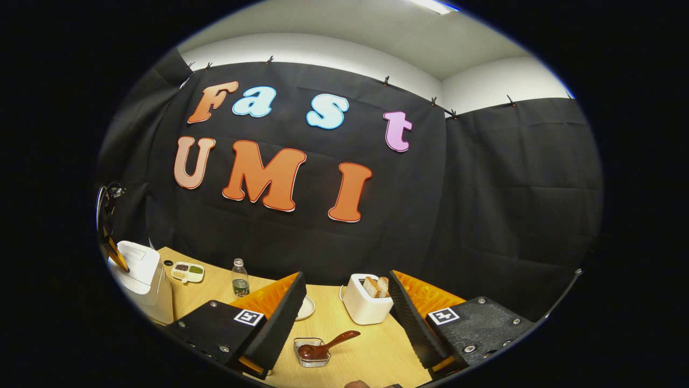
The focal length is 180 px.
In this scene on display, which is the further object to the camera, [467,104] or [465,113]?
[467,104]

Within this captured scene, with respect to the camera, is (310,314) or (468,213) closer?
(310,314)

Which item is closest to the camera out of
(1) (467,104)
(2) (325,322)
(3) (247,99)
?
(2) (325,322)

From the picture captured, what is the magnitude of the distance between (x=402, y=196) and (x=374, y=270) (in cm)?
47.2

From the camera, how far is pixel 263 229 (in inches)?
27.65

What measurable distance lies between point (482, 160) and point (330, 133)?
79.8cm

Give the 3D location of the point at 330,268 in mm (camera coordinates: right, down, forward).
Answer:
(-78, 394, 778)

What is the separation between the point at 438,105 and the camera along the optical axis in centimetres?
106.0

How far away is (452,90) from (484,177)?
1505mm

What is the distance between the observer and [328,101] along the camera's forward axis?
2.457 feet

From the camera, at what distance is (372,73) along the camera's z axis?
1.182m

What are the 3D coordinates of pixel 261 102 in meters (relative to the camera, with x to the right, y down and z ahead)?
(-0.413, -0.526, 0.650)

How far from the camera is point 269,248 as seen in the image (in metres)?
0.710

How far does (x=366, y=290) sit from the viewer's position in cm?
51.0

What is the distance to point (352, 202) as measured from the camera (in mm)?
801

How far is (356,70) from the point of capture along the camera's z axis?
1132 mm

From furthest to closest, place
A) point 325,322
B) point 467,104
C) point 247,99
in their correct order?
point 467,104 → point 247,99 → point 325,322

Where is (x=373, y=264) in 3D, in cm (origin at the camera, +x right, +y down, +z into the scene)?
(14.5, 39.9, 83.3)

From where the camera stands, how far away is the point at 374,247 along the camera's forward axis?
83.2cm

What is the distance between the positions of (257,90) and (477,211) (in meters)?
1.277

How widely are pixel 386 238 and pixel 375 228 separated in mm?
87

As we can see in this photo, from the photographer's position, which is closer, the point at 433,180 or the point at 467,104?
the point at 433,180

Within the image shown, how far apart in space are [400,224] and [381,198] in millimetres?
198
